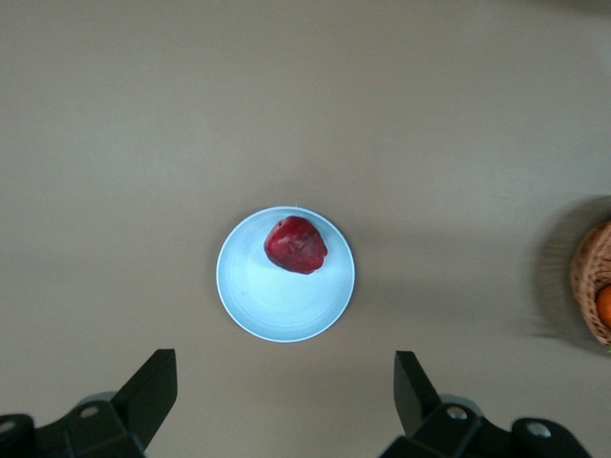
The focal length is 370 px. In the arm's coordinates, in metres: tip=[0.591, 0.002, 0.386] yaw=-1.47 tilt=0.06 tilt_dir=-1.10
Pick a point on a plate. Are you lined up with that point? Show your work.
Plate: at (283, 305)
Where the gripper would land: (288, 264)
Gap right in the picture ≈ -0.010 m
Gap up in the picture ≈ -0.072 m
Picture right, in the arm's axes = (cos(yaw), sin(yaw)) = (cos(-1.47), sin(-1.47)) = (0.101, -0.995)
Picture up, in the arm's axes = (-sin(yaw), cos(yaw)) = (0.995, 0.101)
Move = gap right * picture right + gap up * picture up = -0.010 * (0.101, -0.995) + (-0.072) * (0.995, 0.101) = (-0.073, 0.003) m
Target = tip + move = (0.591, 0.002) + (-0.073, 0.003) = (0.518, 0.005) m
Distance to move = sqrt((-0.073)^2 + 0.003^2) = 0.073 m
Lined up (within 0.02 m)? 0.073 >= 0.02, so no
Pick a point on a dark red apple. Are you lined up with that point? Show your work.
Dark red apple: at (293, 245)
Where the gripper would land: (288, 264)
Gap right in the picture ≈ 0.008 m
Gap up in the picture ≈ 0.025 m
Picture right, in the arm's axes = (cos(yaw), sin(yaw)) = (cos(-1.47), sin(-1.47)) = (0.101, -0.995)
Picture up, in the arm's axes = (-sin(yaw), cos(yaw)) = (0.995, 0.101)
Move = gap right * picture right + gap up * picture up = 0.008 * (0.101, -0.995) + 0.025 * (0.995, 0.101) = (0.026, -0.005) m
Target = tip + move = (0.591, 0.002) + (0.026, -0.005) = (0.617, -0.003) m
Distance to move = sqrt(0.026^2 + (-0.005)^2) = 0.026 m
Lined up (within 0.02 m)? 0.026 >= 0.02, so no
